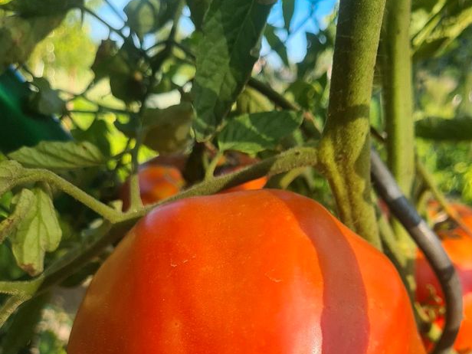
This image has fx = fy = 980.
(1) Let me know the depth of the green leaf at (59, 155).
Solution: about 0.332 metres
